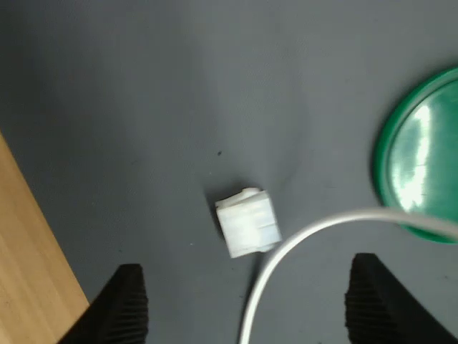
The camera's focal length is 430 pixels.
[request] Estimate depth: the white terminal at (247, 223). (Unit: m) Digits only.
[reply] 0.189
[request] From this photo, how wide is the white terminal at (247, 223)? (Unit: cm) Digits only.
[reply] 2.4
